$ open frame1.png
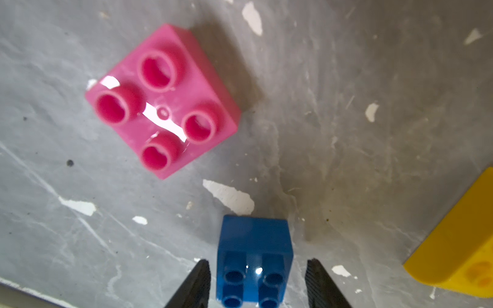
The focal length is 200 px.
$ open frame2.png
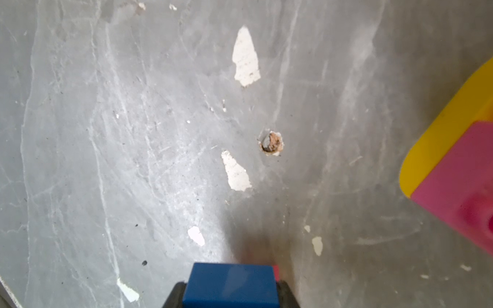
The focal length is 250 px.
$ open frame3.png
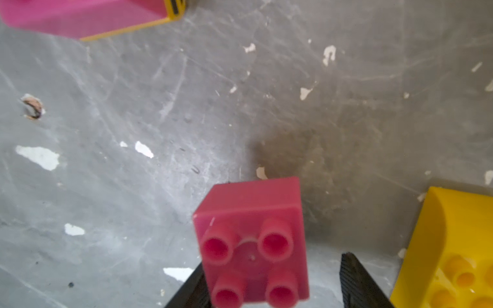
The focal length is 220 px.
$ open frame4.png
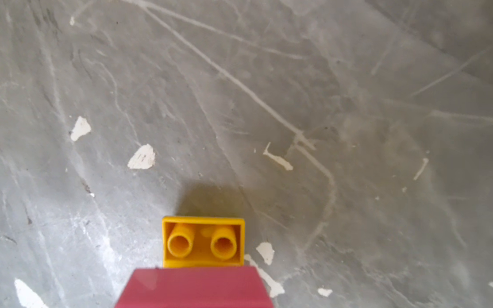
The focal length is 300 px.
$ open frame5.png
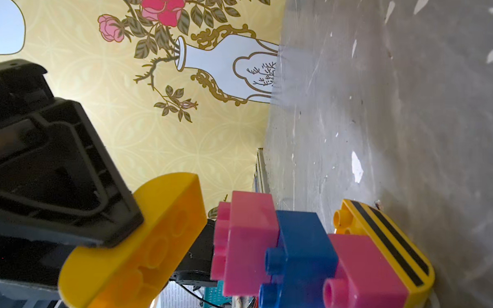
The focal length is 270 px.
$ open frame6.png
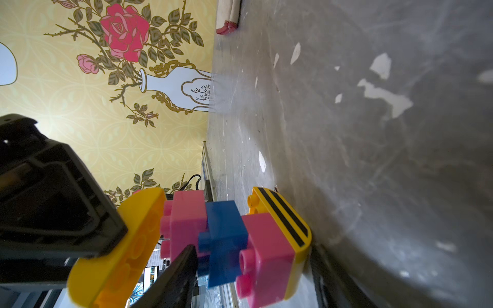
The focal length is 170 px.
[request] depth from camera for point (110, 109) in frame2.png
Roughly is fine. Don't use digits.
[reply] Twelve centimetres.
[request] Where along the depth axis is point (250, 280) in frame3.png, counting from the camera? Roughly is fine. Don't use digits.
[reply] Seven centimetres.
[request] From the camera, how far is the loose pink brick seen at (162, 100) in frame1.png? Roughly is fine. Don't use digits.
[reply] Six centimetres.
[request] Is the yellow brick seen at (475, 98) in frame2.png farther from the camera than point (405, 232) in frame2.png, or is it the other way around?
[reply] Point (405, 232) in frame2.png.
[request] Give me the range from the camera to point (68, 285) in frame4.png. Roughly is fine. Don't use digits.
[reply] Thirteen centimetres.
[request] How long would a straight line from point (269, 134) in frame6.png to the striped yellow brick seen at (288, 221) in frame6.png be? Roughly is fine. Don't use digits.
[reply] Six centimetres.
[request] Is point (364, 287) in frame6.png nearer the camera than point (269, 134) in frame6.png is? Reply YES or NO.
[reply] YES.
